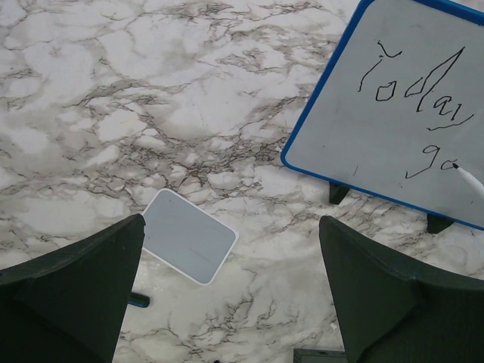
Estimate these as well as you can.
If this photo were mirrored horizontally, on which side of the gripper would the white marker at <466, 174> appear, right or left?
left

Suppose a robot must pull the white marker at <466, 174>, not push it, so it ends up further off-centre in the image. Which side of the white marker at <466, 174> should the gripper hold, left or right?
right

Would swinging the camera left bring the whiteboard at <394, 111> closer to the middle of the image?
no

